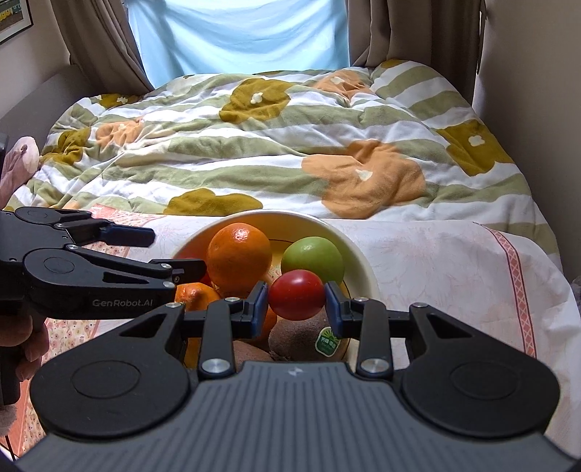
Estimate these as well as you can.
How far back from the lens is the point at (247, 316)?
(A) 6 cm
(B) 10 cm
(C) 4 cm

B

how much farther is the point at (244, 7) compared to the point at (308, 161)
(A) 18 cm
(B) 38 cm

B

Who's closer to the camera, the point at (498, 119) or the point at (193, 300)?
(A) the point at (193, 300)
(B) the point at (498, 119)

A

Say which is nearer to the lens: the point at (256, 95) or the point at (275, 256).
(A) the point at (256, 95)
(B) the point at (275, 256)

B

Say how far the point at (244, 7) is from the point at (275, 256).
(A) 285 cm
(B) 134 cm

B

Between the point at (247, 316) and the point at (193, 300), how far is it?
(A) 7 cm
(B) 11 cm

B

